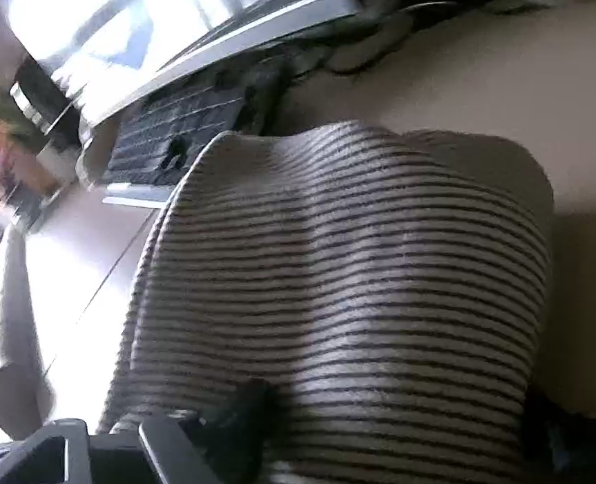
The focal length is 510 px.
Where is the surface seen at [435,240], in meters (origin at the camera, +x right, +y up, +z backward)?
(0.035, 0.000, -0.130)

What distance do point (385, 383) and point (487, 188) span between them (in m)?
0.06

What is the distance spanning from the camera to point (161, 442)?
0.279ft

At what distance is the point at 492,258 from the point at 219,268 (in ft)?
0.28

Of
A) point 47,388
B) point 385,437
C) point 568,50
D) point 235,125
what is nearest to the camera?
point 385,437

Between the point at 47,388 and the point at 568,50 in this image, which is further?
the point at 47,388

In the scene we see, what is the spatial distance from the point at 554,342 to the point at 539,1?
0.742 ft

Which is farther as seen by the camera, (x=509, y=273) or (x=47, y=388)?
(x=47, y=388)

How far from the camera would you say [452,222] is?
132mm

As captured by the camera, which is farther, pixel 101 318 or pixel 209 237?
pixel 101 318

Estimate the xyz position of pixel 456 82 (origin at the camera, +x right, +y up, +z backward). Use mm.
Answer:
(98, 103, -310)

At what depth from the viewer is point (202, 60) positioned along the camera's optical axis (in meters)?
0.41

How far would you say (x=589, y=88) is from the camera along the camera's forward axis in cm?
22.7

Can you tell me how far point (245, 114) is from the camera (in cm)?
42.0

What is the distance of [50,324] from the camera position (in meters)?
0.62

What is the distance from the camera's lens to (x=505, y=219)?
0.430ft

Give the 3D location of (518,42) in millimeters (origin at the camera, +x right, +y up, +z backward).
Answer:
(135, 130, -292)

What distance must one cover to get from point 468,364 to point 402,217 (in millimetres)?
45

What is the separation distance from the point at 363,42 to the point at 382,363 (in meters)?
0.38

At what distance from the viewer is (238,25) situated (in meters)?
0.33

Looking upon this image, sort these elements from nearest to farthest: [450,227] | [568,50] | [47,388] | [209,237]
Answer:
[450,227] → [209,237] → [568,50] → [47,388]

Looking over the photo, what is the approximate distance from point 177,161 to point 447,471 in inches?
17.28

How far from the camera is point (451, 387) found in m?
0.11
